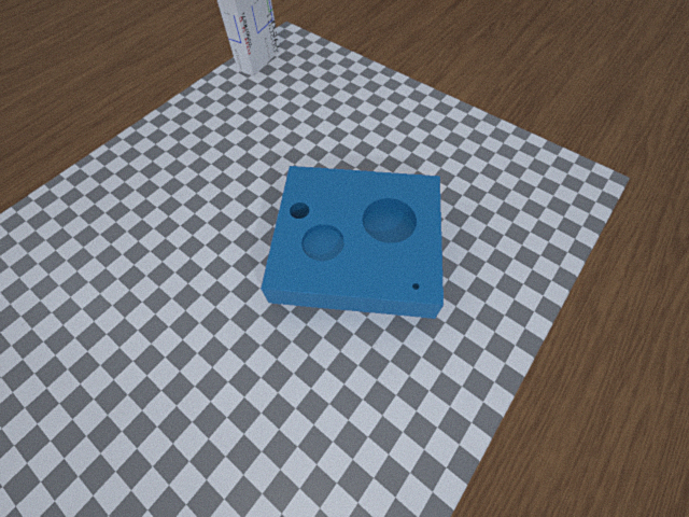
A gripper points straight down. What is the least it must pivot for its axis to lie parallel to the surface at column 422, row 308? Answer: Approx. 1 degree.
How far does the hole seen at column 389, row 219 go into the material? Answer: Approx. 1.5 centimeters.
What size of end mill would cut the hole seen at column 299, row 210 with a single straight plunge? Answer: Approx. 1.8 centimeters.
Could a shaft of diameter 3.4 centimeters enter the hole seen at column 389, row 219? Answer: Yes.
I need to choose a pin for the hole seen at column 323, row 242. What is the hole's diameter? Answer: Approx. 3.7 centimeters.
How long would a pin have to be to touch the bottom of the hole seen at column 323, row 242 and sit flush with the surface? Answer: Approx. 0.7 centimeters.
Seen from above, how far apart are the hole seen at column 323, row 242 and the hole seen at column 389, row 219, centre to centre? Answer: Approx. 6.4 centimeters.
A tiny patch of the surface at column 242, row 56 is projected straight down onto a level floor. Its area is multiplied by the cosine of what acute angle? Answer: Approx. 89 degrees.
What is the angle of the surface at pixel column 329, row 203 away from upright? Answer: Approx. 90 degrees.
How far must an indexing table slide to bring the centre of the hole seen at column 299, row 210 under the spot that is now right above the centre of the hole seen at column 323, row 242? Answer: Approx. 4.1 centimeters.
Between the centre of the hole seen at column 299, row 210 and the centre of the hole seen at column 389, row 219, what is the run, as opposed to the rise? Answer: Approx. 8.3 centimeters.
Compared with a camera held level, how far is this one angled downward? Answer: Approx. 62 degrees.
